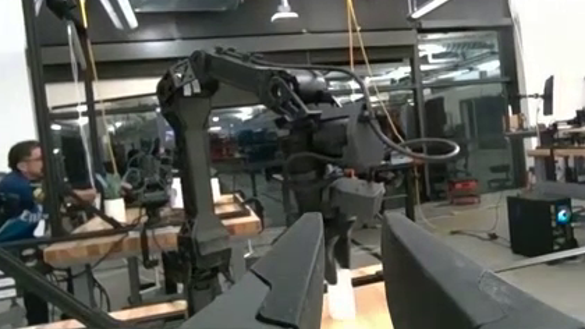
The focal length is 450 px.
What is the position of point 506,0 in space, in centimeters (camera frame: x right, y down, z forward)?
(239.8, -183.3, 490.9)

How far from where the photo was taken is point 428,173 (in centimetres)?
493.3

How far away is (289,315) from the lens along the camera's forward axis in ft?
0.204

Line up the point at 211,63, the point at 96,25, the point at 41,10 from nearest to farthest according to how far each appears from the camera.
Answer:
the point at 211,63, the point at 41,10, the point at 96,25

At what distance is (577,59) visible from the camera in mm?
4484

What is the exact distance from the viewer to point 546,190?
11.229 feet

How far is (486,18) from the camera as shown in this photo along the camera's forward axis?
491.2 cm

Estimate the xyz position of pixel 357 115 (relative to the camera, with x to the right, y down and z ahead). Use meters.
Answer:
(0.075, -0.057, 0.519)

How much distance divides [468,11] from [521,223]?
2644mm

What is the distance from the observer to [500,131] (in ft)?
16.171

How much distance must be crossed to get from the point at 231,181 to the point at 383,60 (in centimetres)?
209.4

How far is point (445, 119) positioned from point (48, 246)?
4.197m

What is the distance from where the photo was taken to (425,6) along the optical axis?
485.4 centimetres

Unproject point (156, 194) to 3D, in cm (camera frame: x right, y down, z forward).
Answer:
(-54.7, 12.1, 188.4)

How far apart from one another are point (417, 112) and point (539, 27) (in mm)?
1549

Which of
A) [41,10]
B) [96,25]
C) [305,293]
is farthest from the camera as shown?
[96,25]

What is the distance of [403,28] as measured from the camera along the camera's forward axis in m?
4.887

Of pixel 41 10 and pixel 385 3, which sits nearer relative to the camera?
pixel 41 10

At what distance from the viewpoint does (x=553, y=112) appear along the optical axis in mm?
4177

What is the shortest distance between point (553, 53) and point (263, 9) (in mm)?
3057

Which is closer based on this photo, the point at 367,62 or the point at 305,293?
the point at 305,293

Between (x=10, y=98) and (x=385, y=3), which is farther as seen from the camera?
(x=385, y=3)

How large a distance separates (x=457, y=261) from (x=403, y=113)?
497.6 cm
